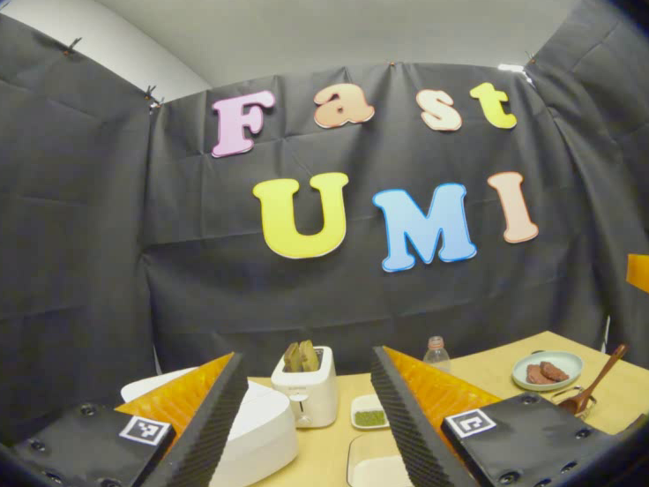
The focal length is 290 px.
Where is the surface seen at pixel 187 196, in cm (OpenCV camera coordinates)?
(-56.1, -21.7, 104.0)

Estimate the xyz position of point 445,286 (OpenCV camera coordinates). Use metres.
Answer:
(0.405, 0.164, 0.867)

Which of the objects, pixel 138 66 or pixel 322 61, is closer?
pixel 138 66

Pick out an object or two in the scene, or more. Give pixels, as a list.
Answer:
- rice cooker [255,435]

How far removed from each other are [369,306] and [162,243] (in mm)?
847

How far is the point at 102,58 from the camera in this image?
112.5 cm

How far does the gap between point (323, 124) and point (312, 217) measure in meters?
0.44

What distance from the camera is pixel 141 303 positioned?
0.97m

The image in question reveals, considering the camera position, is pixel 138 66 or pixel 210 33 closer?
pixel 138 66

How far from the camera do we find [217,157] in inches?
41.83

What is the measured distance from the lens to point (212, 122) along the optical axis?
110.4 centimetres

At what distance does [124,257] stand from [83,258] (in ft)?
0.69

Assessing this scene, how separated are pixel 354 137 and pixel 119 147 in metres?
1.02

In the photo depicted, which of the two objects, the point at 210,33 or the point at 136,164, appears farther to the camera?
the point at 210,33

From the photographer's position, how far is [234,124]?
1085 millimetres

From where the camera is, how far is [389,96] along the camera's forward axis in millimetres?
1021

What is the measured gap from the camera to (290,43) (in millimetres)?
2118

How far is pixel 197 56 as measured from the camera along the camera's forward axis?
211.5 cm
